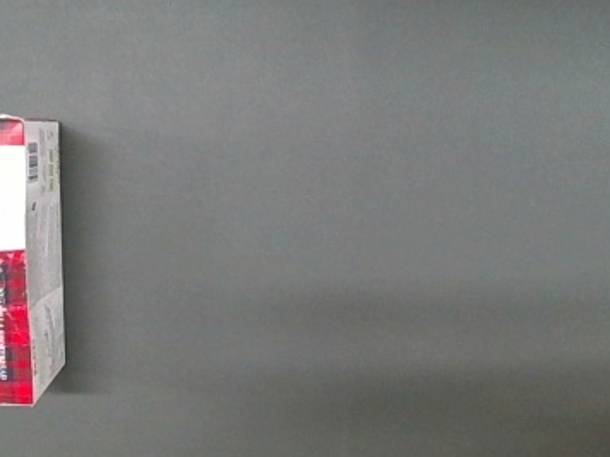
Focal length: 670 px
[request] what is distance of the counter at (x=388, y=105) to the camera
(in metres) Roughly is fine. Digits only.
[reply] 0.54
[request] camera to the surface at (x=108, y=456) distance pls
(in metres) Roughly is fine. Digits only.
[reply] 0.55
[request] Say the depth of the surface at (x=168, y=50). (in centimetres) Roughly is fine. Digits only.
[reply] 51
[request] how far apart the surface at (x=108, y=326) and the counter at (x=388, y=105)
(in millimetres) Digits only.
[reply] 288
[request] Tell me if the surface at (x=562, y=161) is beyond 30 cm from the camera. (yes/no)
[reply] yes
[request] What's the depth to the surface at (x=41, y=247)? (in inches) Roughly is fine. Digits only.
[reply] 18
